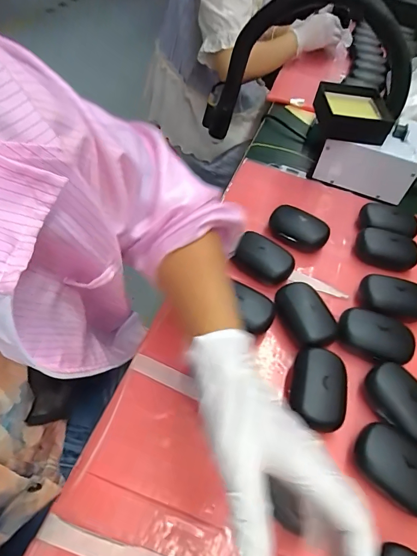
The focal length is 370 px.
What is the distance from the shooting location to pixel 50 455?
0.994 feet

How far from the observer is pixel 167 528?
0.32 meters

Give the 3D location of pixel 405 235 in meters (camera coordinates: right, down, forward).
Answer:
(0.289, -0.063, 0.540)

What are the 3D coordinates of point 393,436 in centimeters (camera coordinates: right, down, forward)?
(17.8, 15.3, 35.5)

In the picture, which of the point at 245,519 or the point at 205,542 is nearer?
the point at 245,519

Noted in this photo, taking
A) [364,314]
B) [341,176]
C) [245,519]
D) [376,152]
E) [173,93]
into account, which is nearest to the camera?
[245,519]

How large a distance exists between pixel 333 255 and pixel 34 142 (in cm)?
44.8

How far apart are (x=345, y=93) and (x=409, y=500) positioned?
0.61 metres

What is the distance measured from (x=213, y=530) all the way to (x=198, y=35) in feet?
3.55

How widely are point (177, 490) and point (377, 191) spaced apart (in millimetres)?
554

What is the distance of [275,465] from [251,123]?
108.1cm

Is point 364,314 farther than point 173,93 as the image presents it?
No

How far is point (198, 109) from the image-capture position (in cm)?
107.8

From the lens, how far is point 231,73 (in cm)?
62.9

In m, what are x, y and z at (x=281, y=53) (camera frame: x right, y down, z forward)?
(0.197, -0.606, 0.993)

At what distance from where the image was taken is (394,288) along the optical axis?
1.555 feet

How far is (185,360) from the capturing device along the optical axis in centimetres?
44.5

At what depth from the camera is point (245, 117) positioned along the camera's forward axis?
1125 millimetres

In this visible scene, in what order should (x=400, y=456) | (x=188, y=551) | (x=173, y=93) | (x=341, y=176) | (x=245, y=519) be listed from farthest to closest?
(x=173, y=93) → (x=341, y=176) → (x=400, y=456) → (x=188, y=551) → (x=245, y=519)

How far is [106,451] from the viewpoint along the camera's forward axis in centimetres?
34.8

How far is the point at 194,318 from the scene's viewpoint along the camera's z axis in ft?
1.05

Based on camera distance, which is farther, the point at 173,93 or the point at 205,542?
the point at 173,93

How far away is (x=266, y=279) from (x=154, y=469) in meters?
0.26
